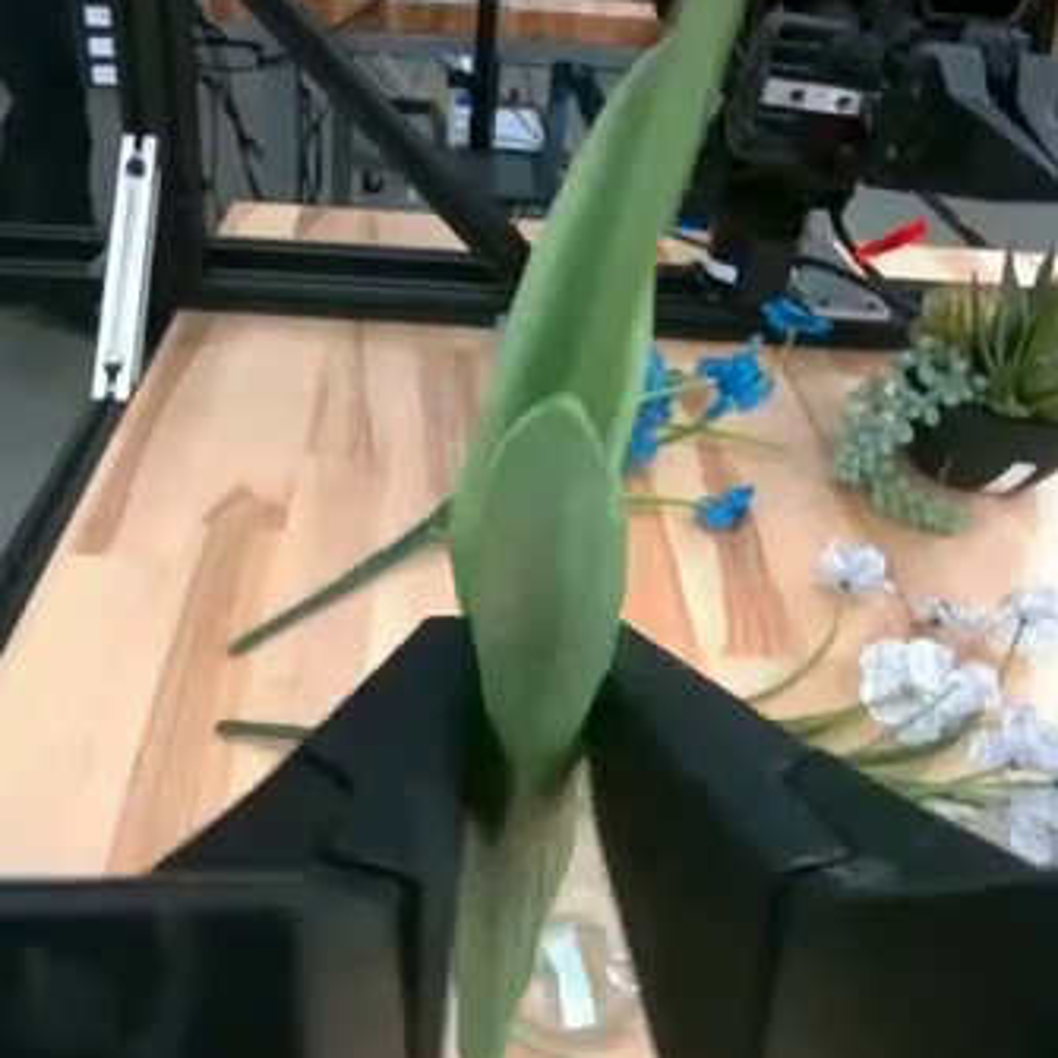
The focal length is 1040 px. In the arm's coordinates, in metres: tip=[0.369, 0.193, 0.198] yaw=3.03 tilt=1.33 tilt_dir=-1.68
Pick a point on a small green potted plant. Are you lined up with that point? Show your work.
Small green potted plant: pixel (1040, 336)
Going straight down, the gripper lands at: (550, 673)
Error right in the picture: about 0.248 m
Error up in the picture: about 0.339 m
Picture right, in the arm's axes = (cos(yaw), sin(yaw)) = (cos(3.03), sin(3.03)) = (-0.994, 0.111)
Picture up, in the arm's axes = (-sin(yaw), cos(yaw)) = (-0.111, -0.994)
Move = error right * picture right + error up * picture up = 0.248 * (-0.994, 0.111) + 0.339 * (-0.111, -0.994) = (-0.284, -0.309) m
Target = tip + move = (0.369, 0.193) + (-0.284, -0.309) = (0.085, -0.116) m
Length of the move = sqrt((-0.284)^2 + (-0.309)^2) = 0.420 m
Lined up (within 0.02 m)? 0.420 >= 0.02, so no
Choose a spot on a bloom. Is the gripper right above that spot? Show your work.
Bloom: pixel (724, 506)
Going straight down, the gripper lands at: (550, 673)
Error right in the picture: about 0.115 m
Error up in the picture: about 0.321 m
Picture right, in the arm's axes = (cos(yaw), sin(yaw)) = (cos(3.03), sin(3.03)) = (-0.994, 0.111)
Picture up, in the arm's axes = (-sin(yaw), cos(yaw)) = (-0.111, -0.994)
Move = error right * picture right + error up * picture up = 0.115 * (-0.994, 0.111) + 0.321 * (-0.111, -0.994) = (-0.150, -0.306) m
Target = tip + move = (0.369, 0.193) + (-0.150, -0.306) = (0.219, -0.113) m
Length of the move = sqrt((-0.150)^2 + (-0.306)^2) = 0.341 m
Lined up (within 0.02 m)? 0.341 >= 0.02, so no
